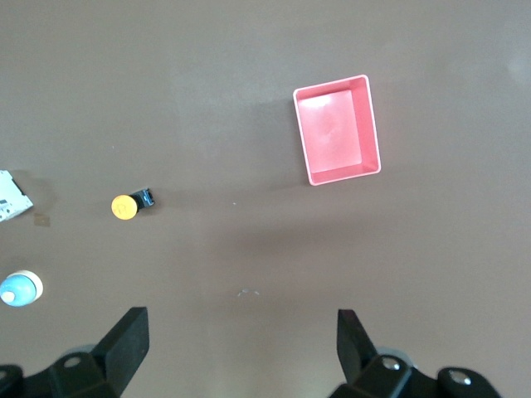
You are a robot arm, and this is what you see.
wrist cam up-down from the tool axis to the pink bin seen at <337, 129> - 13.4 cm up
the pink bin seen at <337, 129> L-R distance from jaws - 13.1 cm right
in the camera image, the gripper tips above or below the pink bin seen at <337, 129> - below
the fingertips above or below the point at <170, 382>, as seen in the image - above
